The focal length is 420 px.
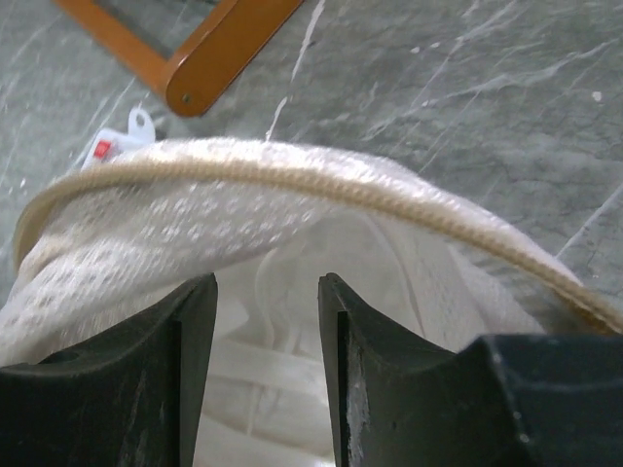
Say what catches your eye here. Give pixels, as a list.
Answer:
- bag [184,214]

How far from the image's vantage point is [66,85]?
1.072 ft

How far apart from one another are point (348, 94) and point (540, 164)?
109mm

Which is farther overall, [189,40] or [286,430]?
[189,40]

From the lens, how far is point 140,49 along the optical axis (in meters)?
0.279

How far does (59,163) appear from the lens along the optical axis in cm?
30.6

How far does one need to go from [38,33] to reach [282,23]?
24.1cm

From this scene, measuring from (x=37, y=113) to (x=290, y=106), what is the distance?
22.3 cm

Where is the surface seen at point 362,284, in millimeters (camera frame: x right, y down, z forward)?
(24, 25, 206)

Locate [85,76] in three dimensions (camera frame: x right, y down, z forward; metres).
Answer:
(-0.181, -0.126, 0.323)

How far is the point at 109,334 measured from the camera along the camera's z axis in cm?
8.8

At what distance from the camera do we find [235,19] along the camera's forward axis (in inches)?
9.76

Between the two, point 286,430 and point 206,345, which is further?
point 286,430

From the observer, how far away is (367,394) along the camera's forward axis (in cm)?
7.6

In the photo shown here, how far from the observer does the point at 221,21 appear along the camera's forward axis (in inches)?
9.53

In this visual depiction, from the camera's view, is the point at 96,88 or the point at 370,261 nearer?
the point at 370,261

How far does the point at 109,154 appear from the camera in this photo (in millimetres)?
288

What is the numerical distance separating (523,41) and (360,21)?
92 mm
